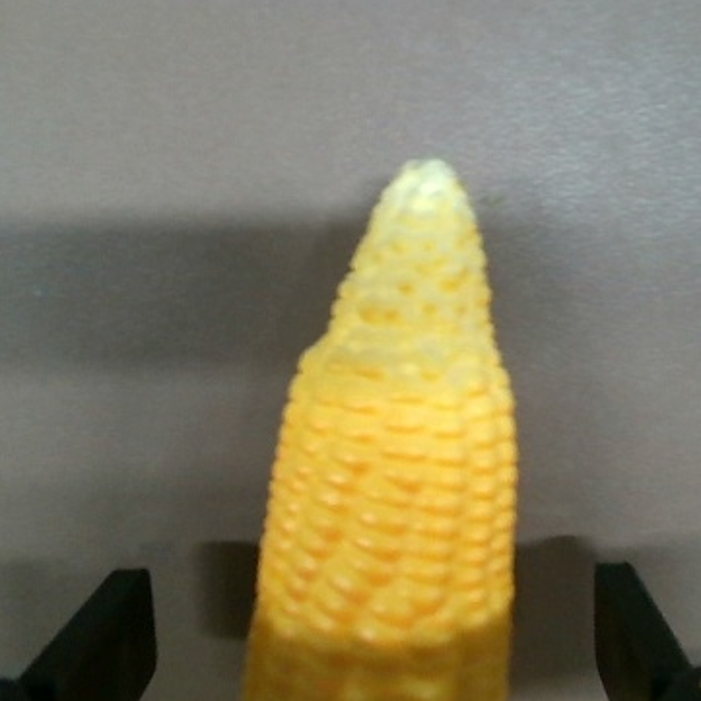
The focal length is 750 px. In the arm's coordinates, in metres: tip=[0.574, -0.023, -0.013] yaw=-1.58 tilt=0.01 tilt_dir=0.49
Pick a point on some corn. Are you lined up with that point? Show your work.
Corn: at (379, 634)
Spot straight below the gripper: (376, 575)
Gap right in the image ≈ 0.004 m
Gap up in the image ≈ 0.014 m, after correcting for the viewing angle (in raw pixels, the point is below the landing spot)
Image right, in the arm's axes = (cos(yaw), sin(yaw)) = (cos(-1.58), sin(-1.58)) = (-0.009, -1.000)
Image up, in the arm's axes = (-sin(yaw), cos(yaw)) = (1.000, -0.009)
Move = gap right * image right + gap up * image up = 0.004 * (-0.009, -1.000) + 0.014 * (1.000, -0.009) = (0.014, -0.004) m
Target = tip + move = (0.574, -0.023) + (0.014, -0.004) = (0.588, -0.027) m
Distance to move = sqrt(0.014^2 + (-0.004)^2) = 0.015 m
Lined up (within 0.02 m)? 0.015 < 0.02, so yes
